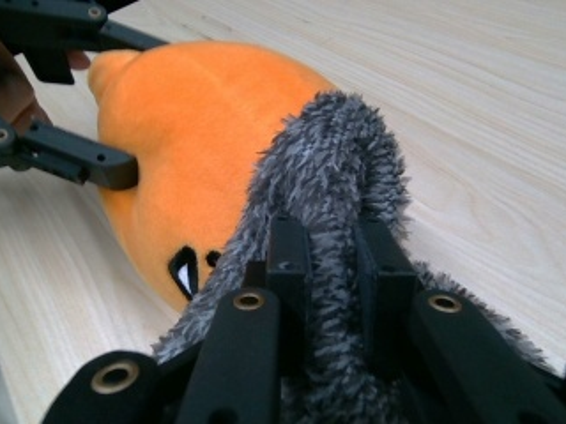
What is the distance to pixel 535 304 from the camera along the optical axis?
0.177 metres

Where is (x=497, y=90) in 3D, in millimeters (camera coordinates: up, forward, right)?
(87, 274, 155)

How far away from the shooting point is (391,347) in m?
0.075

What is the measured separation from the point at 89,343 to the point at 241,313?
168 mm

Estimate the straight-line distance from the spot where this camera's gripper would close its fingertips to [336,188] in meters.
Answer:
0.018

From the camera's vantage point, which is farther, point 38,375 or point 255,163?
point 38,375

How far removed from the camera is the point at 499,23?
328mm

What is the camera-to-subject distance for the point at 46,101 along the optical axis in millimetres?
353

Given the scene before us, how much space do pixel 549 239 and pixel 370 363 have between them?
0.170m

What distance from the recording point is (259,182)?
0.364 ft

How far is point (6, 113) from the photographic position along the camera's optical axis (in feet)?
0.618

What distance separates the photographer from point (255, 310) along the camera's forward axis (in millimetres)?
65

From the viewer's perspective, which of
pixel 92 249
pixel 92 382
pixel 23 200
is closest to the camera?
pixel 92 382

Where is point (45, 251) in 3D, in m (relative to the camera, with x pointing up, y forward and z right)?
(-0.025, 0.238, -0.148)

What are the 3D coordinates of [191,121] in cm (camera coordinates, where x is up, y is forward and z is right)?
(3.3, 14.0, -3.3)

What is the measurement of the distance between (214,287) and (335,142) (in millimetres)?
53

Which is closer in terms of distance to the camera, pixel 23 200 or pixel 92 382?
pixel 92 382

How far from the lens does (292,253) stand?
7.9cm

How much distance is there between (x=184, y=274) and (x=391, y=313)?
82 millimetres

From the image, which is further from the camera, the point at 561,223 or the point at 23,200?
the point at 23,200

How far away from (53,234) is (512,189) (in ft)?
0.925

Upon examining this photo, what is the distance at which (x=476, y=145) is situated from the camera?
24.4 cm

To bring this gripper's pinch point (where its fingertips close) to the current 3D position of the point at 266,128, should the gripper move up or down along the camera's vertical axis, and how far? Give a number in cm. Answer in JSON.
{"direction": "up", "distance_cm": 3.5}

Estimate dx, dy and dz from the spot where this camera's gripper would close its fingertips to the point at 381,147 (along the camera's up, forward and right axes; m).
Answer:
(0.028, 0.017, 0.023)

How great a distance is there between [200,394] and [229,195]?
0.275ft

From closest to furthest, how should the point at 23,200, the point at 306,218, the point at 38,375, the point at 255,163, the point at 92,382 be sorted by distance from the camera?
the point at 92,382 < the point at 306,218 < the point at 255,163 < the point at 38,375 < the point at 23,200

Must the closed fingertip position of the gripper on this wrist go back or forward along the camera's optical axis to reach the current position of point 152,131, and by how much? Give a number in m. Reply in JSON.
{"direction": "forward", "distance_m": 0.041}
